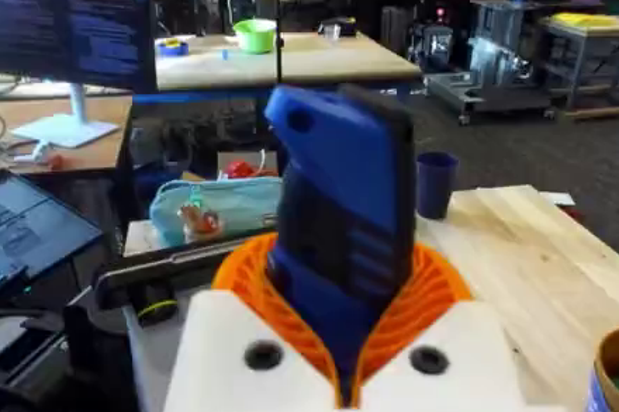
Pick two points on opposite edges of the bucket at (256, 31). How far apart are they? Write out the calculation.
Actual span ≈ 19.0 cm
Edges: (237, 35), (275, 35)
Span in the image = 275 − 237 = 38 px
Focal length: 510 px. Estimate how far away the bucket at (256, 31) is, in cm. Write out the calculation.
Depth = focal length × actual span / span in the image = 510 × 19.0 / 38 = 255.0 cm
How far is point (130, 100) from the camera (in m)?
1.79
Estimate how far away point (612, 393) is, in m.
0.47
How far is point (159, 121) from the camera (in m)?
3.13
